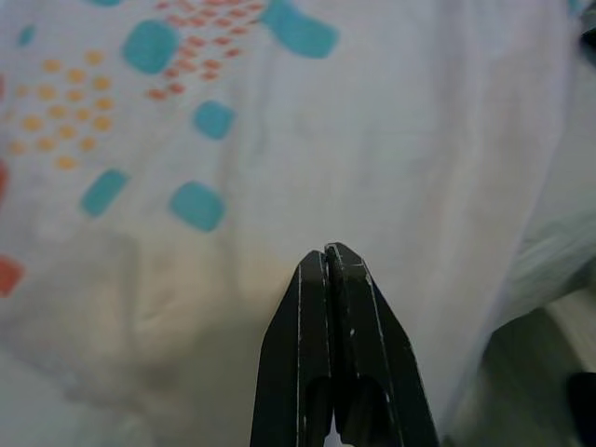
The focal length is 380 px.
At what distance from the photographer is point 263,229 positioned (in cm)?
15.1

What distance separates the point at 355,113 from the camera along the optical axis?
164 mm

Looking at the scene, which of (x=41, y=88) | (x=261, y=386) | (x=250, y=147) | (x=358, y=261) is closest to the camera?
(x=261, y=386)

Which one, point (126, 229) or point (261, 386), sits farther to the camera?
point (126, 229)

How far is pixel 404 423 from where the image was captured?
59 millimetres

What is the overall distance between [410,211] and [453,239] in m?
0.023

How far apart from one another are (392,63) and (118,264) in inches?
5.95

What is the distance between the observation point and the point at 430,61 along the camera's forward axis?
7.13 inches

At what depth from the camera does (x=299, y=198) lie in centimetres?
15.2

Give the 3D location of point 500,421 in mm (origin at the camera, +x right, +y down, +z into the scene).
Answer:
(436, 432, 820)

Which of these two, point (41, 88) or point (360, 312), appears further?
point (41, 88)

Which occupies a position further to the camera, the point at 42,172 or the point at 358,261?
the point at 42,172

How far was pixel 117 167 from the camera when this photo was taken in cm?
16.8

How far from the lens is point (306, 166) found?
15.6 cm

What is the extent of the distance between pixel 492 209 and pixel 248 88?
12.4 centimetres

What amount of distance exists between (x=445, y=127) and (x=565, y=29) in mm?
116

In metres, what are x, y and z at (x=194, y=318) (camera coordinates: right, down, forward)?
(-0.042, 0.039, 0.152)

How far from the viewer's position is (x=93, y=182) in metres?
0.170

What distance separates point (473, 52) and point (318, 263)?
16.0 cm

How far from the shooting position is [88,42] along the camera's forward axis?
0.607 ft

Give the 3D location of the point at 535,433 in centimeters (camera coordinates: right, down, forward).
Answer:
(50.2, 45.0, 80.6)

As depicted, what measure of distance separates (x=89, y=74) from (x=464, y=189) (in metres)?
0.184

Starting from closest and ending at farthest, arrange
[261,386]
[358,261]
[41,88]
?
1. [261,386]
2. [358,261]
3. [41,88]
